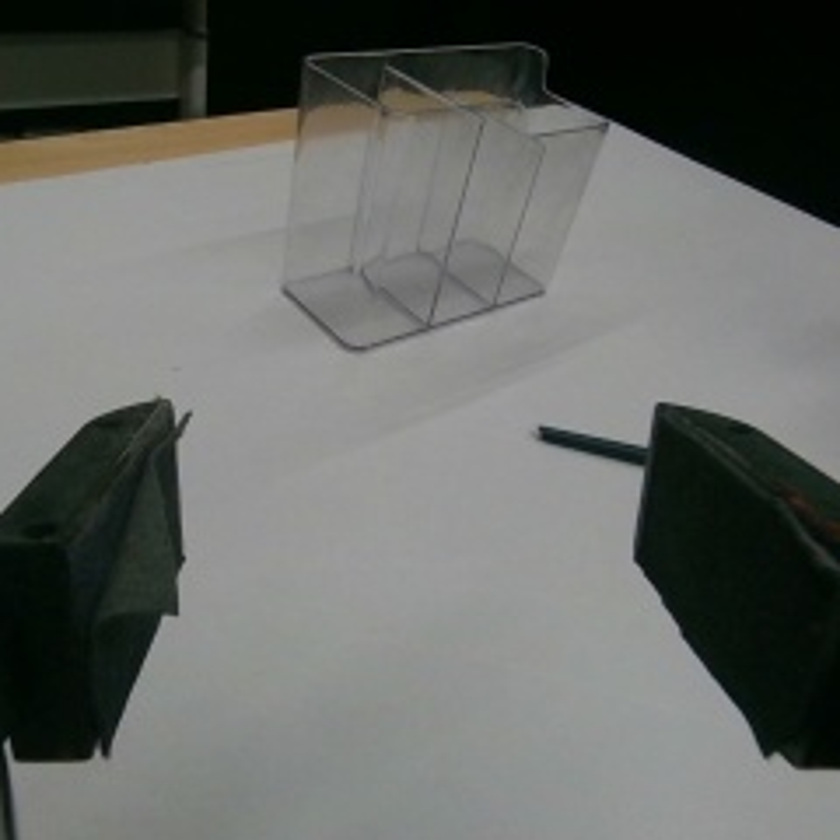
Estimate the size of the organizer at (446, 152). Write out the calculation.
True size ≈ 11.7 cm
Edges: (446, 50), (446, 320)
Apparent size = 320 - 50 = 270 px
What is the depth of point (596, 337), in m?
0.359
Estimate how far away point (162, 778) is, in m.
0.177
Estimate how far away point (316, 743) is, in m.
0.189
